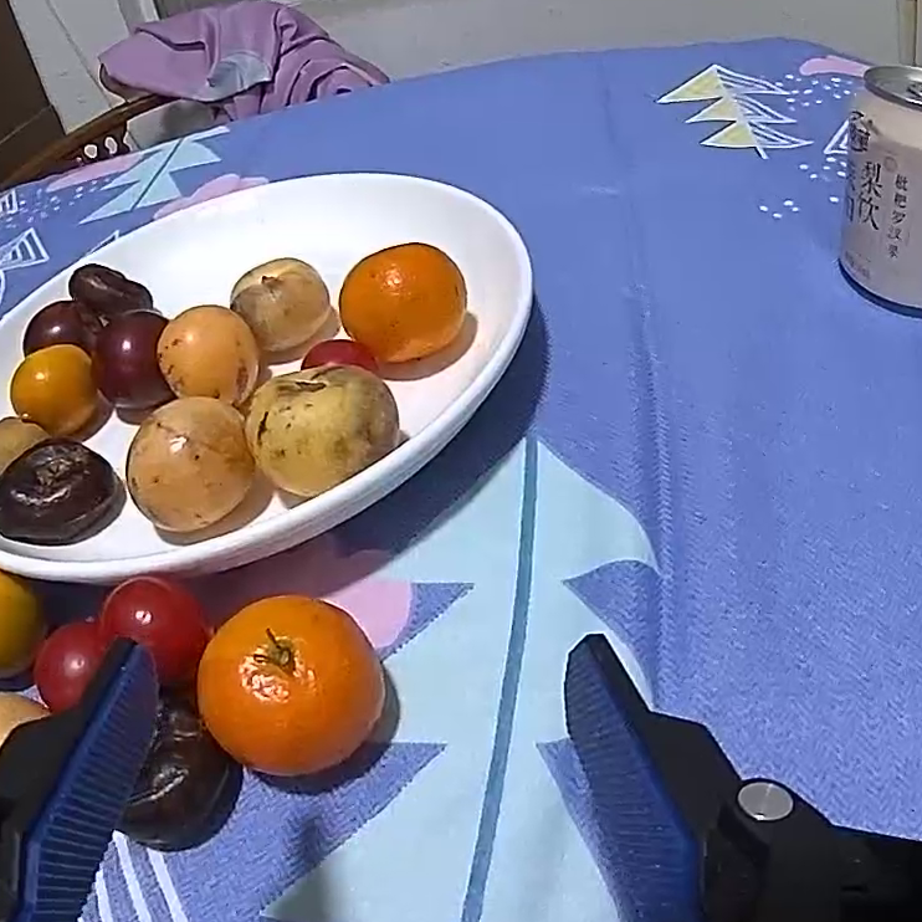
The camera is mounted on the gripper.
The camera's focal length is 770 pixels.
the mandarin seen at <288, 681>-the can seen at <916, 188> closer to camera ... mandarin
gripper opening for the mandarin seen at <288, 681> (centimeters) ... 4.4
